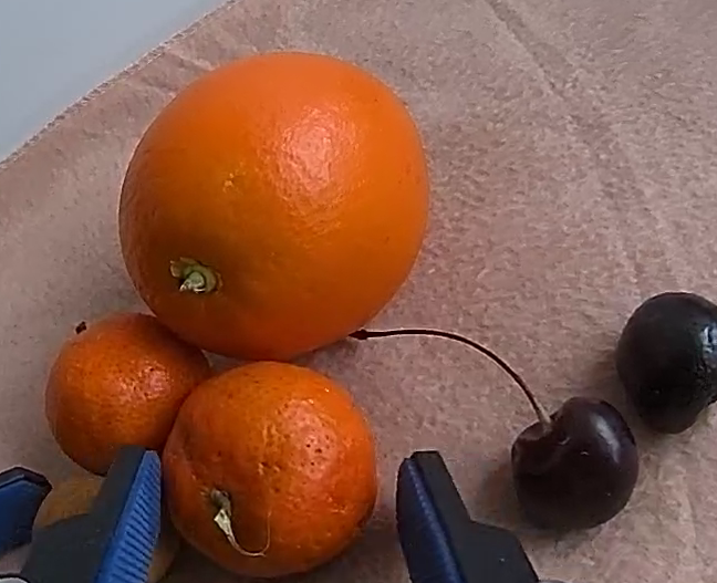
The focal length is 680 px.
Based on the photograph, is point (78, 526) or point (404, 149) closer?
point (78, 526)

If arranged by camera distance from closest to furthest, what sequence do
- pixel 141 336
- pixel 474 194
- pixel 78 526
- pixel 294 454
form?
pixel 78 526, pixel 294 454, pixel 141 336, pixel 474 194

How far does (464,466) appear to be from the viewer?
0.135m

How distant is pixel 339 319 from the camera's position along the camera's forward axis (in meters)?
0.134

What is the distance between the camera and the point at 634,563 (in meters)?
0.116

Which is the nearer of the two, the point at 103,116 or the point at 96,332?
the point at 96,332

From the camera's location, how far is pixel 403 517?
114 mm

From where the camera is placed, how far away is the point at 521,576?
86 mm

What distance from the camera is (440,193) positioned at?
0.583 ft

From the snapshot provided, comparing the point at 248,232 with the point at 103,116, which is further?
the point at 103,116

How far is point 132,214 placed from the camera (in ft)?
0.409

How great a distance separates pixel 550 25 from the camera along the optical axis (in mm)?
206

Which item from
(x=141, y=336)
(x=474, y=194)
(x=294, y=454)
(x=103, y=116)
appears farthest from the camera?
(x=103, y=116)

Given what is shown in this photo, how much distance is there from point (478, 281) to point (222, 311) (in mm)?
65

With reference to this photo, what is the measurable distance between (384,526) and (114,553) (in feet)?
0.199

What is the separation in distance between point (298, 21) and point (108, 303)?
12.3 cm

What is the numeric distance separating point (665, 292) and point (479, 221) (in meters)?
0.050

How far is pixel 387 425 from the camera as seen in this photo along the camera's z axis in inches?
5.65

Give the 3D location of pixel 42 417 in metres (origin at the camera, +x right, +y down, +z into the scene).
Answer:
(-0.080, 0.033, 0.160)

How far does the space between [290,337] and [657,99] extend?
12.9 centimetres

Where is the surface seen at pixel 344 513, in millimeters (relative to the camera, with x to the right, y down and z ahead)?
(-2, 38, 114)

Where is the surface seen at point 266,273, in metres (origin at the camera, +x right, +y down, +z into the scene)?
(-0.016, -0.003, 0.118)

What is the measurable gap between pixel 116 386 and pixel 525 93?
0.138 meters
